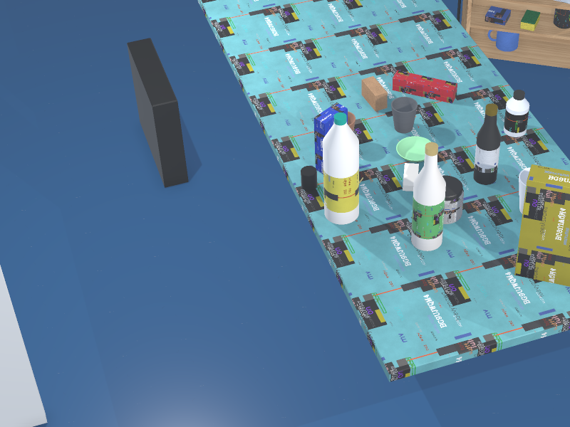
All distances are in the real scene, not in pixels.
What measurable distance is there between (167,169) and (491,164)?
5.172 feet

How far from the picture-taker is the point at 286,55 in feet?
11.284

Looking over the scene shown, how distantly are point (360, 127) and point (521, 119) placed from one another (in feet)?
1.431

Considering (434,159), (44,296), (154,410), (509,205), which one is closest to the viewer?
(434,159)

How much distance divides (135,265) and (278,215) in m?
0.544

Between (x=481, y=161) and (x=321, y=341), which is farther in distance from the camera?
(x=321, y=341)

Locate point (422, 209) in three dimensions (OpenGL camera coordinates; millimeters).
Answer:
(325, 9, -2723)

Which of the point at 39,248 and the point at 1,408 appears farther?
the point at 39,248

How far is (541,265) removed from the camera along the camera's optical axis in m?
2.688

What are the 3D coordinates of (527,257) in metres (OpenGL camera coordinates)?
(0.567, -0.102, -2.684)

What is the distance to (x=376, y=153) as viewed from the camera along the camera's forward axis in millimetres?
3090

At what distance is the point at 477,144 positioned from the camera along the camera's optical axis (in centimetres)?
291.5

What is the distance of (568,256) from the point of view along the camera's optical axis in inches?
103.95

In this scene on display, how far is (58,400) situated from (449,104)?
148.8 cm

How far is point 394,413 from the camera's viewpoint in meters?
3.444

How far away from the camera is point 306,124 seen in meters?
3.195

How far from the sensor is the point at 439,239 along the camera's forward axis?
9.194ft
